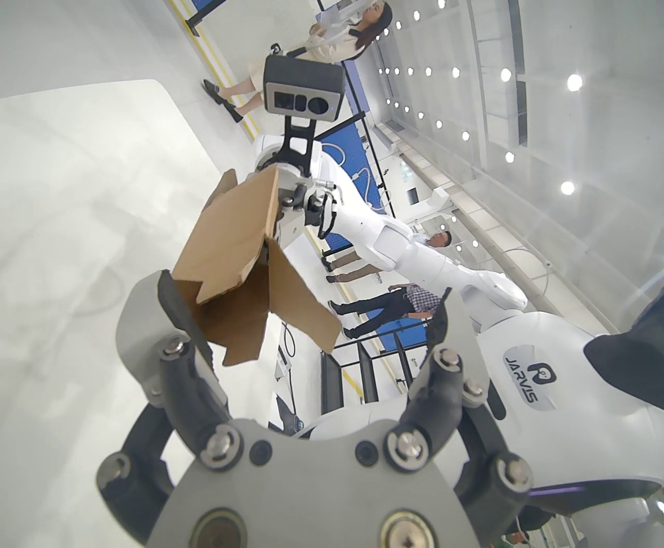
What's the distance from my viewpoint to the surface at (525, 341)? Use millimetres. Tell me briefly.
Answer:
Relative to the camera, the surface at (525, 341) sits at a depth of 380 millimetres.
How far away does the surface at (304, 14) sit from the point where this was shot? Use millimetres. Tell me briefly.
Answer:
The distance from the camera to the surface at (304, 14) is 2020 millimetres.
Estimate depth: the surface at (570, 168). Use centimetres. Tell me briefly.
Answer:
The estimated depth of the surface at (570, 168) from the camera is 299.3 centimetres.
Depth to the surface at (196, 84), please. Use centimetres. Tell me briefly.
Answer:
The surface at (196, 84) has a depth from the camera of 192.2 centimetres.
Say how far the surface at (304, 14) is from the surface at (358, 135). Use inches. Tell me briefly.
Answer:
Taking depth into account, the surface at (304, 14) and the surface at (358, 135) are 43.5 inches apart.
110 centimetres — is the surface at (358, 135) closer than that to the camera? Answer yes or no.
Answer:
No
